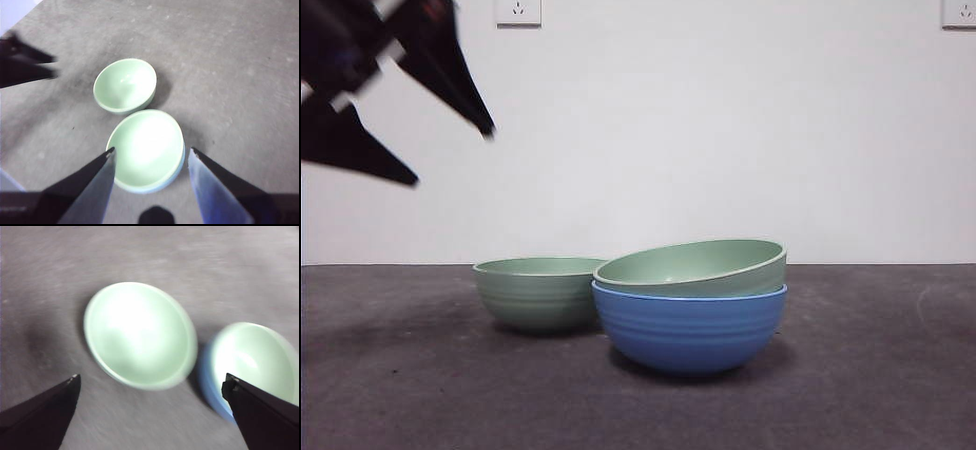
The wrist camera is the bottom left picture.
- gripper to the lone green bowl at (140, 333): go left or go right?
- left
- What's the approach-axis offset to the lone green bowl at (140, 333) from the fingertips?
- 17.8 cm
